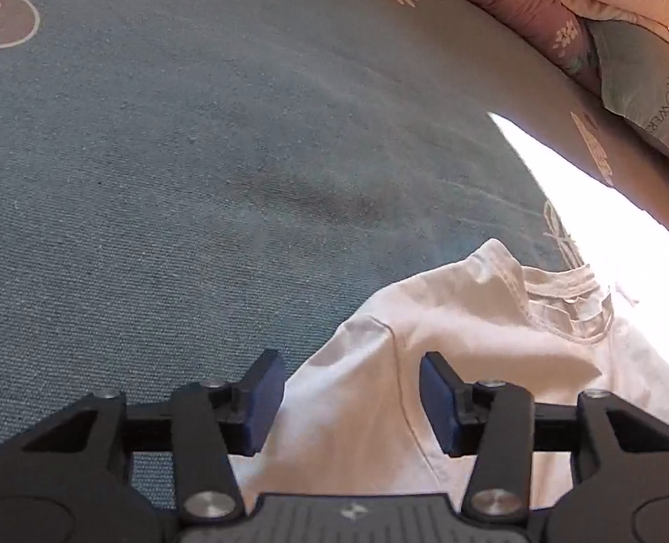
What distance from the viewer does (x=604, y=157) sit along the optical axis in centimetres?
62.4

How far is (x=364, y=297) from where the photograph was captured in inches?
9.26

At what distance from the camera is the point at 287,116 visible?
270mm

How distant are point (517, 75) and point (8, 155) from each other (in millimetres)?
600

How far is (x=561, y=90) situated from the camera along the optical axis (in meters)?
0.675

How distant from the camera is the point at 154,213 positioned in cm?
19.2

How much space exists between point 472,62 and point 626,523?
1.755 ft

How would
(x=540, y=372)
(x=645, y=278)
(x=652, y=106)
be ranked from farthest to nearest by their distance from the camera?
(x=652, y=106), (x=645, y=278), (x=540, y=372)

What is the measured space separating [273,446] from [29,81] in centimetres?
19.2

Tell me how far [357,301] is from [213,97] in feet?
0.431

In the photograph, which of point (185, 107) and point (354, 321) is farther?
point (185, 107)

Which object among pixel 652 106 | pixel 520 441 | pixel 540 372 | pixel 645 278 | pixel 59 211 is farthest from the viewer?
pixel 652 106

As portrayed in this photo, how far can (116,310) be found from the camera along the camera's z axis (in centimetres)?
16.4

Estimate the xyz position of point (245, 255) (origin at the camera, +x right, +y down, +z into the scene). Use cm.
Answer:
(-3.8, -0.7, 20.8)

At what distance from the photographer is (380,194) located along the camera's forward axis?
0.923ft

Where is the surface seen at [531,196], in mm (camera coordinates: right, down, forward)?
(174, -65, 404)

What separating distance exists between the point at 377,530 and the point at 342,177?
0.750 ft

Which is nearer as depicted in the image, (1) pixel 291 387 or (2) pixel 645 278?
(1) pixel 291 387

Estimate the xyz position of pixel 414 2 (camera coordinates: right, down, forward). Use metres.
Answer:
(0.091, -0.312, 0.504)

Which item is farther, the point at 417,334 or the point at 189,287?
the point at 417,334

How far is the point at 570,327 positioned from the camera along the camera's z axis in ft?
1.081

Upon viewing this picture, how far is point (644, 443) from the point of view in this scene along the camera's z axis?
75mm

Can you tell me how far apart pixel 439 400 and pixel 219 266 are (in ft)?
0.366
